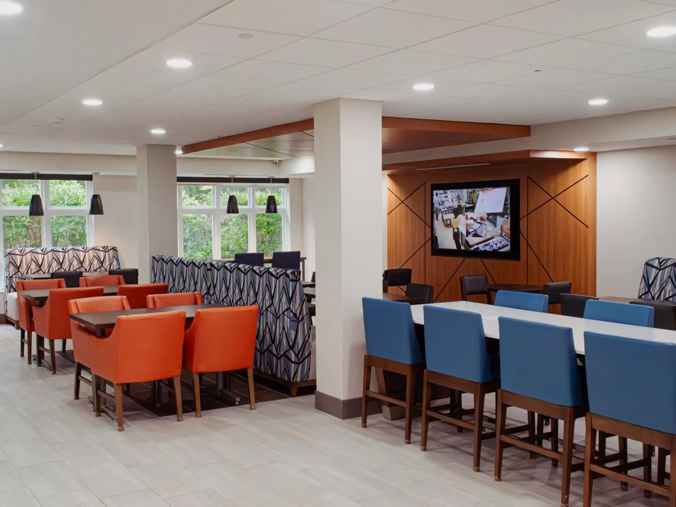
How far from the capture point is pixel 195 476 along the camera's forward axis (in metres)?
4.39

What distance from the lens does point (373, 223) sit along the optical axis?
5.79 meters

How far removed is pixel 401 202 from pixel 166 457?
688cm

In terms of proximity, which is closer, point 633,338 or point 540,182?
point 633,338

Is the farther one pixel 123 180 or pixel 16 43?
pixel 123 180

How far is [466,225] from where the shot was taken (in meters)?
9.77

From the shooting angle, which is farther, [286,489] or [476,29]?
[286,489]

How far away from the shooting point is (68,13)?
3.16 meters

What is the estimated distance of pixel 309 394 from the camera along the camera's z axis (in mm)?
6520

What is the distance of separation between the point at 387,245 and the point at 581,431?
6173 millimetres

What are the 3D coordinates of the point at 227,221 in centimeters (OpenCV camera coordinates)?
(-236, -68, 1454)

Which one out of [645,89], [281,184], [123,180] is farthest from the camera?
[281,184]

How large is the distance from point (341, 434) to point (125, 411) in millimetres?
1997

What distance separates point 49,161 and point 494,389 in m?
9.17

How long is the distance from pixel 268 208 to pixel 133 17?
426 inches

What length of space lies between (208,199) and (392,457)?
10.4m

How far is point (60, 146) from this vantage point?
9648 mm

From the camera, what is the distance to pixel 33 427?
17.9 feet

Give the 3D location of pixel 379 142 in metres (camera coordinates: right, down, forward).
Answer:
(0.35, -0.94, 5.79)

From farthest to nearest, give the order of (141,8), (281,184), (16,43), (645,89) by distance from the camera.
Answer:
(281,184) > (645,89) > (16,43) > (141,8)

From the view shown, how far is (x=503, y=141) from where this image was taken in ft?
26.3

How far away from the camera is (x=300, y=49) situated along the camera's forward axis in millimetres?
3896

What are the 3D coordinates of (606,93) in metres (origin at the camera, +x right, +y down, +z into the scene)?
(2.18, -1.30, 5.49)
